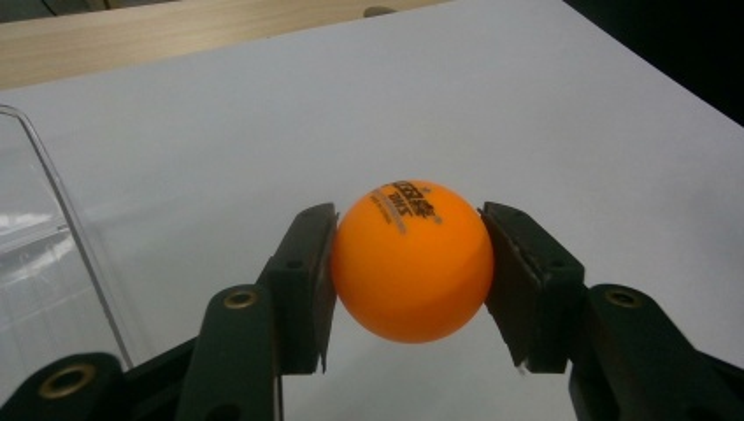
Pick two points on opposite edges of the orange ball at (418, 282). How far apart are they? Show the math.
Physical span ≈ 3.2 cm
Endpoints: (386, 184), (437, 337)
Span in pixels = √((437 - 386)² + (337 - 184)²) = 161 px
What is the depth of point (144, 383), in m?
0.061
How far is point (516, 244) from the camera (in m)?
0.076
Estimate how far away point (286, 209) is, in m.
0.229
